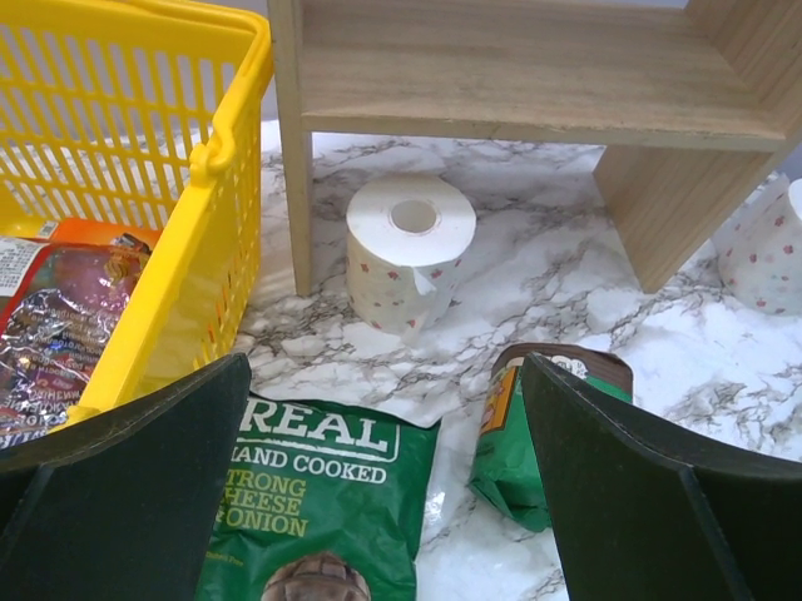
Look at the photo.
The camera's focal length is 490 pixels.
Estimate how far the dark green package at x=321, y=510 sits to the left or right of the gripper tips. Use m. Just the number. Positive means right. -0.054
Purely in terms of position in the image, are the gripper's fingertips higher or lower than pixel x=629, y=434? higher
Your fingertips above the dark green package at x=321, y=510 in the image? yes
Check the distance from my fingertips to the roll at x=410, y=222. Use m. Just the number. 0.296
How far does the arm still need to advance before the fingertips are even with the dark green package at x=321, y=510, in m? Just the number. 0.032
